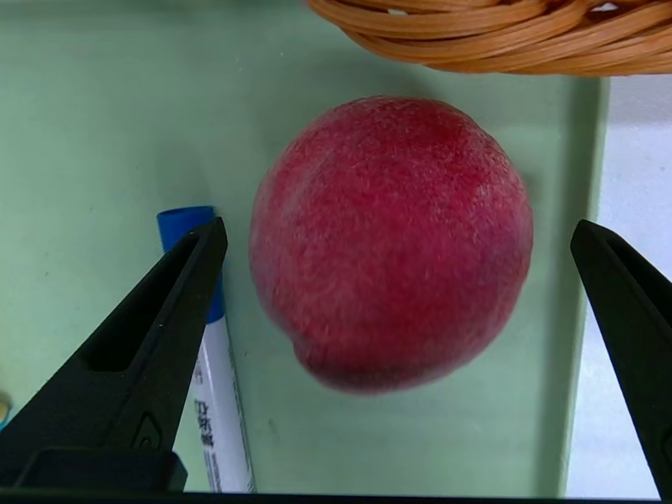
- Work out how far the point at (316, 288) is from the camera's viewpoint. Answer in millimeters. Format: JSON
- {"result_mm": 93}
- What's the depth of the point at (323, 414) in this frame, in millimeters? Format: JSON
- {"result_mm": 174}
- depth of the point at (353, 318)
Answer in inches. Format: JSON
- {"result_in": 3.6}
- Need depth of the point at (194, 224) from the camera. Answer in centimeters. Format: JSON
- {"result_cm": 15.1}
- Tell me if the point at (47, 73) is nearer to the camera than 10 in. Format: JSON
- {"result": true}
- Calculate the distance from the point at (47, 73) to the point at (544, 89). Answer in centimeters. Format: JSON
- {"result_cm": 16.4}
